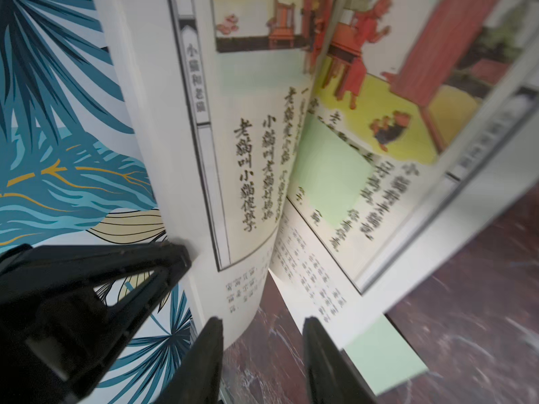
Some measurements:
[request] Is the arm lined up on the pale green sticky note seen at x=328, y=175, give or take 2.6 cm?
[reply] No
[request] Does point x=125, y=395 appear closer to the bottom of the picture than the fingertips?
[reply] Yes
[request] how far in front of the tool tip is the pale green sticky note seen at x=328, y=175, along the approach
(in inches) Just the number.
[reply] 3.9
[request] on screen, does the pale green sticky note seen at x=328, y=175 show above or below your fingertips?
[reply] Above
